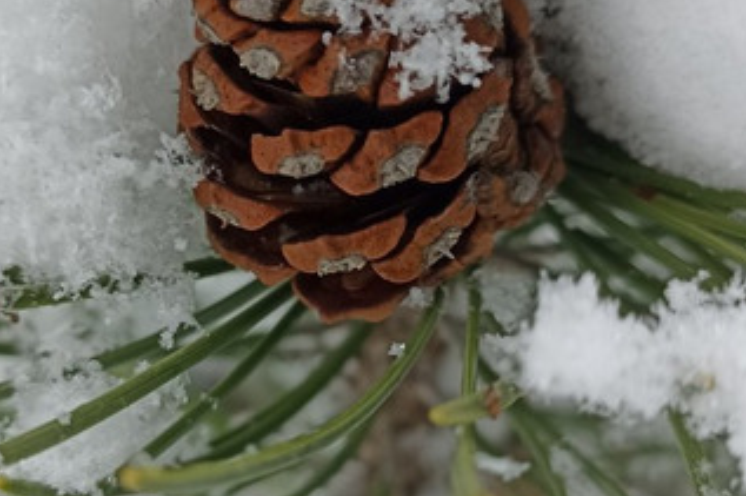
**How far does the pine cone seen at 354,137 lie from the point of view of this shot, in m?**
0.170

